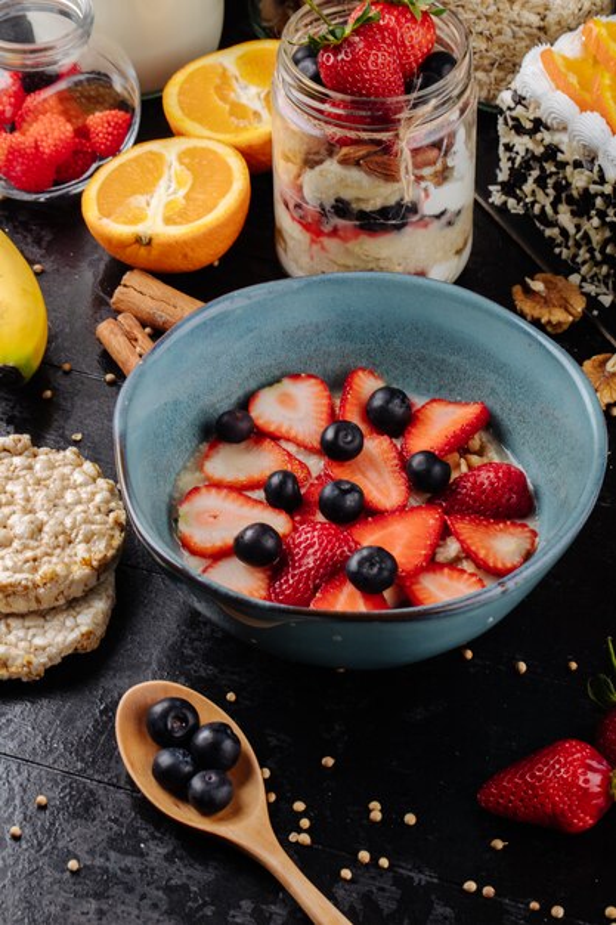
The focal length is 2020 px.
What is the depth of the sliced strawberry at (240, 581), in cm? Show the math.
Edges: (203, 568), (269, 597)
Physical span ~ 2.5 cm
Apparent span = sqrt((269 - 203)**2 + (597 - 568)**2) = 72 px
Distance = focal length * physical span / apparent span = 2020 * 2.5 / 72 = 70.1 cm
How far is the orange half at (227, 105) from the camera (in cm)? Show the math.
Edges: (251, 41), (252, 171)
Physical span ~ 5.6 cm
Apparent span = sqrt((252 - 251)**2 + (171 - 41)**2) = 130 px
Distance = focal length * physical span / apparent span = 2020 * 5.6 / 130 = 87.0 cm
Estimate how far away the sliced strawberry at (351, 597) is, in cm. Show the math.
Edges: (310, 605), (388, 605)
Physical span ~ 2.6 cm
Apparent span = 388 - 310 = 78 px
Distance = focal length * physical span / apparent span = 2020 * 2.6 / 78 = 67.3 cm
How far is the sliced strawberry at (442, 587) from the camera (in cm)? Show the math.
Edges: (406, 598), (477, 574)
Physical span ~ 2.5 cm
Apparent span = sqrt((477 - 406)**2 + (598 - 574)**2) = 75 px
Distance = focal length * physical span / apparent span = 2020 * 2.5 / 75 = 67.3 cm
